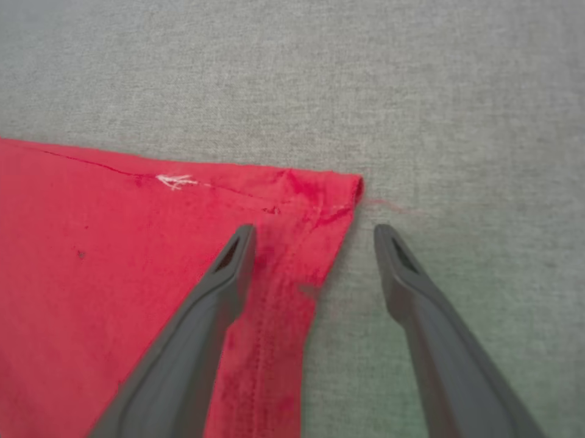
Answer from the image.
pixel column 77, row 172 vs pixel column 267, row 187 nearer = pixel column 267, row 187
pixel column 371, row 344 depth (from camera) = 10.5 cm
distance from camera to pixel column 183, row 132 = 15.0 cm
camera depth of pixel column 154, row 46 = 17.5 cm
